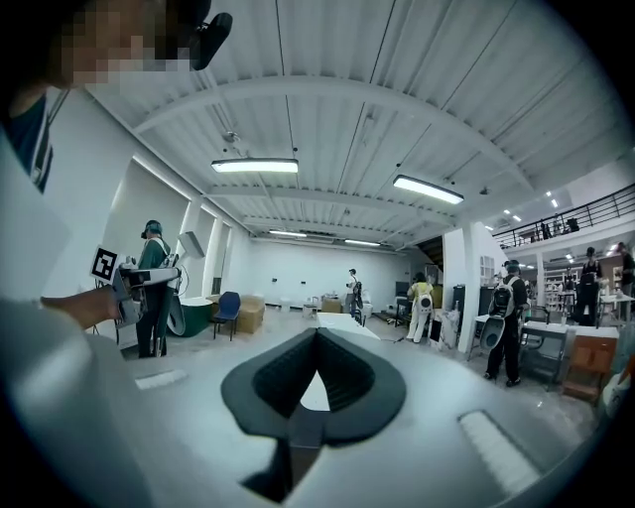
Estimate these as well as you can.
**Question:** Okay, the surface at column 242, row 141 versus the surface at column 389, row 190: which one's closer to the camera? Tell me briefly.
**Answer:** The surface at column 242, row 141 is closer.

**Question:** How much farther than the surface at column 443, row 305 is the surface at column 371, row 311 from the camera? Tell me briefly.
**Answer:** The surface at column 371, row 311 sits 2.06 m further back.

**Question:** Which of the surface at column 191, row 320 and the surface at column 288, row 203 is the camera farther from? Tell me briefly.
**Answer:** It would be the surface at column 288, row 203.

**Question:** Depth of the surface at column 407, row 217 from the viewer? Tell me briefly.
**Answer:** The surface at column 407, row 217 sits about 3.39 m away.

